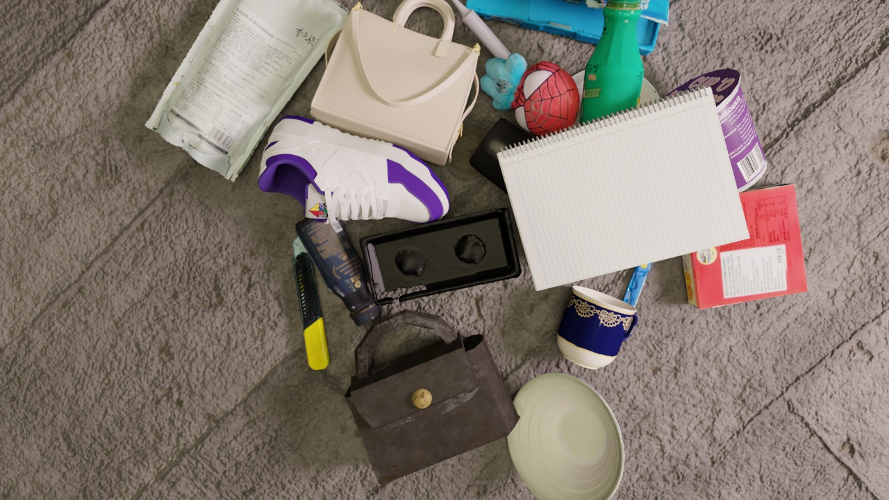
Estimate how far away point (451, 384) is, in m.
0.78
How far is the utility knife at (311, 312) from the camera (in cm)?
85.9
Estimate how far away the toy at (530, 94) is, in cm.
79.0
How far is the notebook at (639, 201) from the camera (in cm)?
73.6
